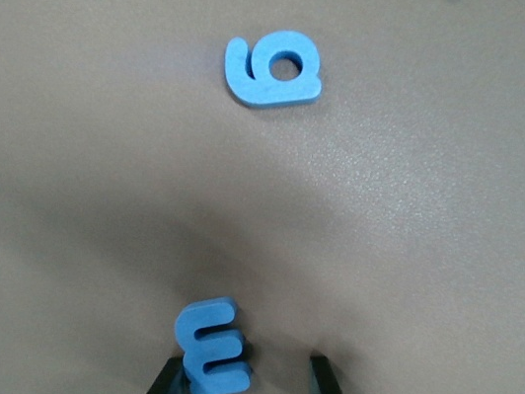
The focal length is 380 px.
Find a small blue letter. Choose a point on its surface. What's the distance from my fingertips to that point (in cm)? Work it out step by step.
Where the fingertips would meet: at (250, 373), depth ≈ 16.4 cm
Small blue letter: at (250, 79), depth ≈ 13.2 cm
Ahead = object depth - fingertip depth = 13.2 - 16.4 = -3.2 cm
Right of the fingertips ≈ 0.2 cm
Down from the fingertips ≈ -11.3 cm
Straight-line distance = sqrt(ahead^2 + right^2 + down^2) = sqrt((-3.2)^2 + 0.2^2 + (-11.3)^2) = 11.7 cm
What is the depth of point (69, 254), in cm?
14.7
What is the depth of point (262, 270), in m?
0.147
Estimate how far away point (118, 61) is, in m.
0.137
